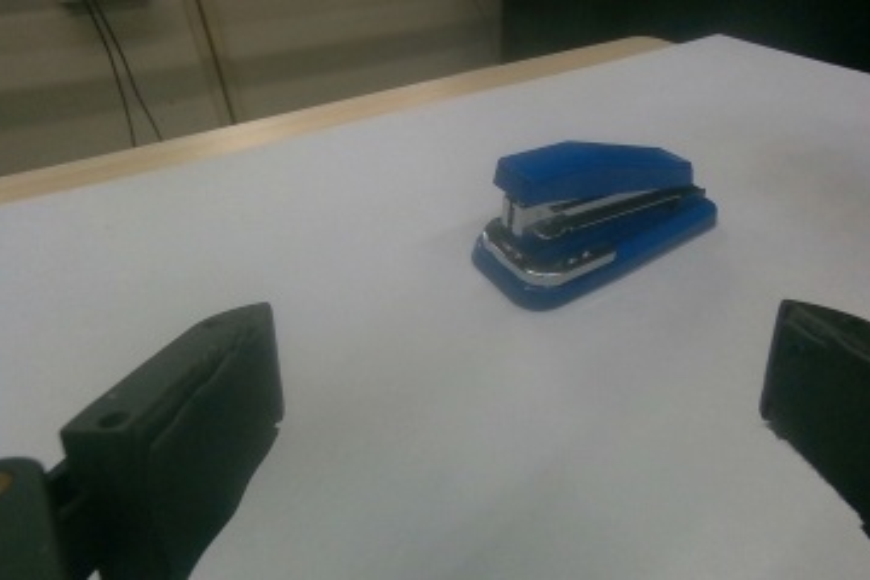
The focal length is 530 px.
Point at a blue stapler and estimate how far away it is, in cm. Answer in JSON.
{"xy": [602, 204], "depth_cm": 25.3}
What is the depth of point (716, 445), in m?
0.183
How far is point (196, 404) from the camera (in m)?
0.067
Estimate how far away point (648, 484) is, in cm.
17.2
